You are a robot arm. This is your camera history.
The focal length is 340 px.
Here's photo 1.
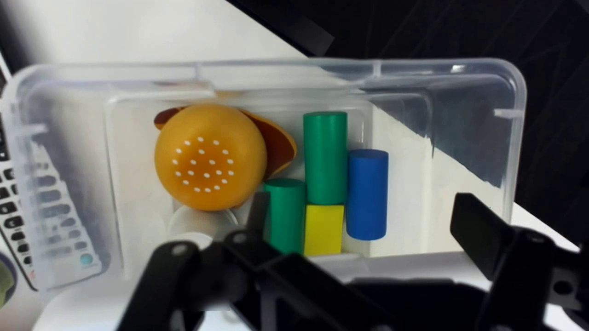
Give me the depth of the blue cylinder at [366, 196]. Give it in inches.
Estimated at 9.2 inches.
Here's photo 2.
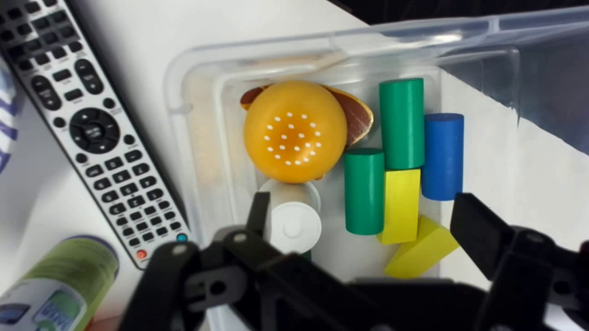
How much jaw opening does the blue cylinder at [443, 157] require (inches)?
About 1.0 inches, judging by the image.
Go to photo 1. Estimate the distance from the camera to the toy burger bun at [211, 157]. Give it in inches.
Around 7.8 inches.
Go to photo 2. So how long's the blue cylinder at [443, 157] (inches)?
My estimate is 2.5 inches.
